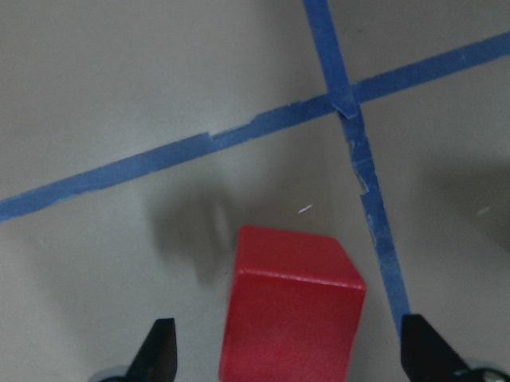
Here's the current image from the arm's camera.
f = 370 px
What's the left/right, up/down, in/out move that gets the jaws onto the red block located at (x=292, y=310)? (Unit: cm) right by 0.1 centimeters / up by 1.7 centimeters / back by 2.3 centimeters
